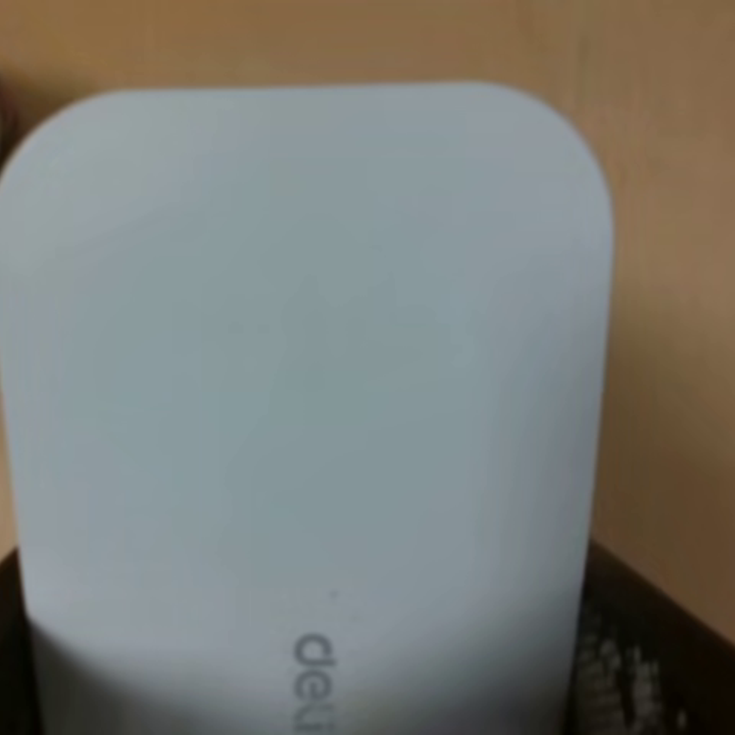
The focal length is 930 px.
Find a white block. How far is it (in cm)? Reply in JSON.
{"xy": [300, 415], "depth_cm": 9.5}
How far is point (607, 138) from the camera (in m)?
0.336
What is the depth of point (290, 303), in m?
0.092
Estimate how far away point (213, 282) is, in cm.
9.1
